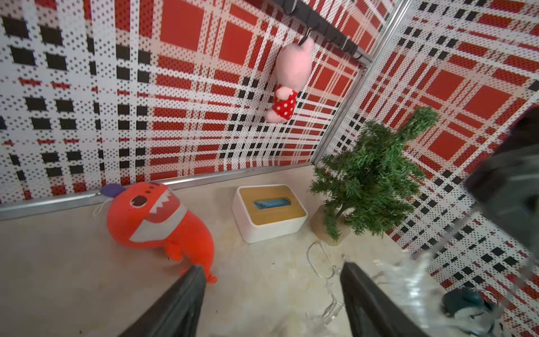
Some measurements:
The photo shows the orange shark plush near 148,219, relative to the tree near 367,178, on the left.
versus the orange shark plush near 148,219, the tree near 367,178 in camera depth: farther
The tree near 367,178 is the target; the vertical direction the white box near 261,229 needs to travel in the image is up.
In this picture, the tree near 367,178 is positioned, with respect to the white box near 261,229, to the right.
